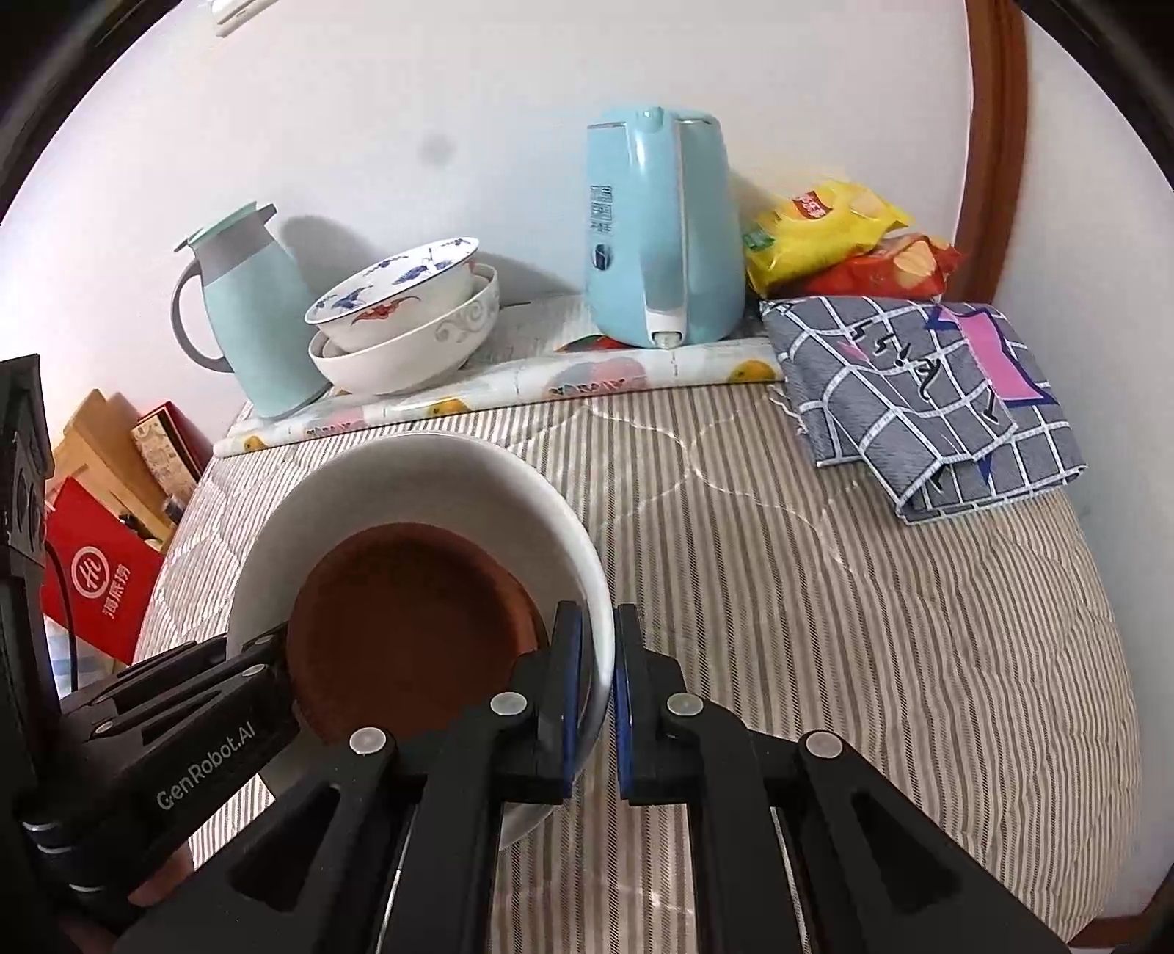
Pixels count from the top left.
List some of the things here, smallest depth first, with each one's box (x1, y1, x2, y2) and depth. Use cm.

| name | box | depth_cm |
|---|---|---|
| brown bowl | [286, 523, 546, 743] | 11.7 |
| gray checkered cloth | [762, 296, 1085, 522] | 25.3 |
| blue electric kettle | [586, 106, 745, 348] | 25.9 |
| red snack bag | [798, 234, 962, 299] | 26.6 |
| light blue pitcher | [172, 203, 329, 418] | 32.4 |
| yellow chip bag | [743, 180, 912, 297] | 32.5 |

